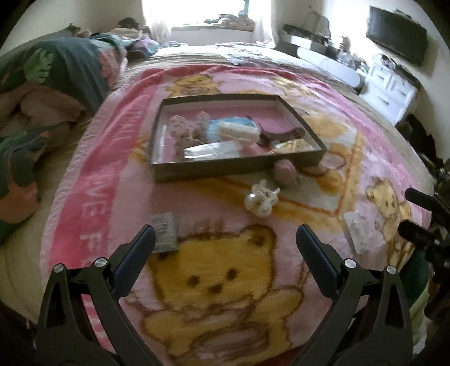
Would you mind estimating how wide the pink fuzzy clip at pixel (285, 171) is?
3.5 centimetres.
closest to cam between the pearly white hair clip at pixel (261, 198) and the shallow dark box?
The pearly white hair clip.
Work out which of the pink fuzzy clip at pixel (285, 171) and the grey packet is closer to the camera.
The grey packet.
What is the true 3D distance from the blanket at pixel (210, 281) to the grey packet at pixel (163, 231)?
7.6 centimetres.
